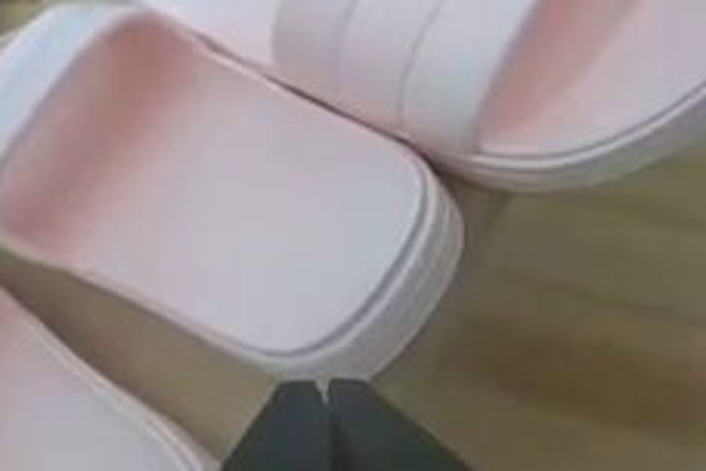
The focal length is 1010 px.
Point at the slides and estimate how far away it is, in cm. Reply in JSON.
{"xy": [178, 187], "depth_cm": 33.6}
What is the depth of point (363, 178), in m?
0.287
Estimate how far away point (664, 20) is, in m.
0.257
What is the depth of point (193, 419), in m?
0.327
